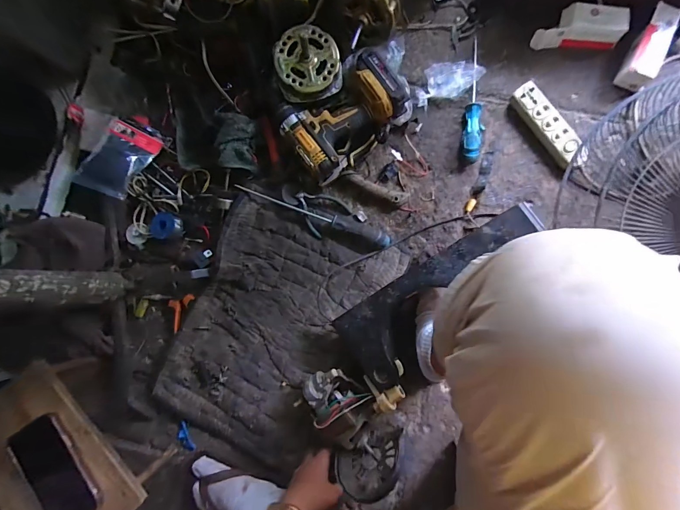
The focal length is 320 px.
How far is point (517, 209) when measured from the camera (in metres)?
0.441

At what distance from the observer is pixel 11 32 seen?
1.640 feet

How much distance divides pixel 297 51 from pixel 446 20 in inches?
12.57

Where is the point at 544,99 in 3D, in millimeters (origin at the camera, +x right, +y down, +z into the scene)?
(371, -282, 583)

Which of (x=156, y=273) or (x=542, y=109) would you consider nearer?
(x=542, y=109)

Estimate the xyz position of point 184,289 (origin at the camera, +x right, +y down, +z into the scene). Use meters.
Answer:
(-0.327, 0.073, 0.688)

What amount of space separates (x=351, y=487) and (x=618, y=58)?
89.5cm

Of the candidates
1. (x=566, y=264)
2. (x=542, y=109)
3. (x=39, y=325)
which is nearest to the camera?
(x=566, y=264)

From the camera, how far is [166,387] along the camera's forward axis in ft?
2.107

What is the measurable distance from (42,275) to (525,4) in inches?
35.90

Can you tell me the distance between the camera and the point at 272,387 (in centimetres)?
62.6

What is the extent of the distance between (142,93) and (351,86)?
17.59 inches

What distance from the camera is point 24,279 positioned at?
44.1 centimetres

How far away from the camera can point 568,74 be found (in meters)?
0.609

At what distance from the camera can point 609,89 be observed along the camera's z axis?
0.599 metres

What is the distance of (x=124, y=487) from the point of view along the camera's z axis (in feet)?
1.610

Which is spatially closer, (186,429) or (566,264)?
(566,264)

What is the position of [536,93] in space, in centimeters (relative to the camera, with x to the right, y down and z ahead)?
(35.8, -29.6, 58.6)

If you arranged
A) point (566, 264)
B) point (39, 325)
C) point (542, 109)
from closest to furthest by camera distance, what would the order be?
point (566, 264) → point (542, 109) → point (39, 325)

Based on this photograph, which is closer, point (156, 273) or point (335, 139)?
point (335, 139)

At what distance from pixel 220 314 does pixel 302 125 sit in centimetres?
39.0

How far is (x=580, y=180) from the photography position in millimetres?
593

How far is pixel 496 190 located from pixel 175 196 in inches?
25.07
